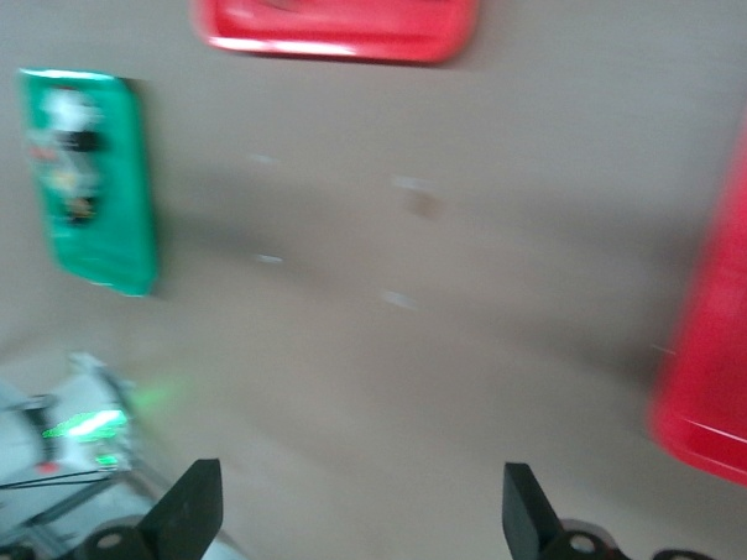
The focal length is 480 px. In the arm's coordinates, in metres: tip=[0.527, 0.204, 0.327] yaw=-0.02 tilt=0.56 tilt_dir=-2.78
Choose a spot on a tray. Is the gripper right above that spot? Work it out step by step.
Tray: pixel (742, 334)
Going straight down, the gripper lands at: (566, 265)
Error right in the image ≈ 0.143 m
Error up in the image ≈ -0.039 m
Image right, in the arm's axes = (cos(yaw), sin(yaw)) = (cos(-0.02), sin(-0.02)) = (1.000, -0.020)
Image up, in the arm's axes = (-sin(yaw), cos(yaw)) = (0.020, 1.000)
Move = error right × image right + error up × image up = 0.143 × (1.000, -0.020) + (-0.039) × (0.020, 1.000) = (0.142, -0.042) m
Goal = tip + move = (0.527, 0.204) + (0.142, -0.042) = (0.669, 0.162) m
Length of the move = √(0.142² + (-0.042)²) = 0.148 m
Lined up (within 0.02 m)? 0.148 ≥ 0.02, so no
